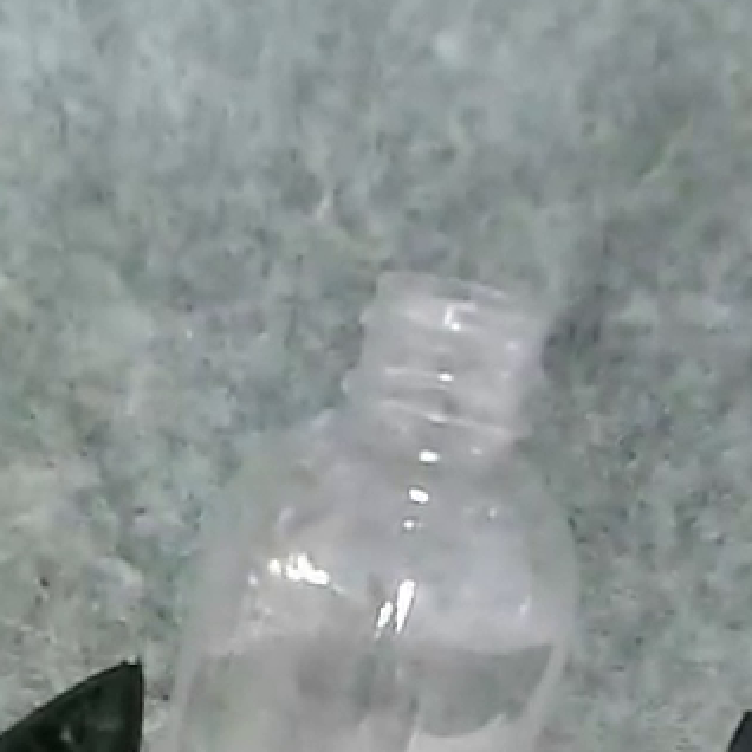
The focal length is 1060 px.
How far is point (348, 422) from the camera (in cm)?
13.4
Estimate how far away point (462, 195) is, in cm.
12.6
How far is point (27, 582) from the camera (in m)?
0.146
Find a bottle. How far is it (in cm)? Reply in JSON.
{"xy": [384, 620], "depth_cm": 13.4}
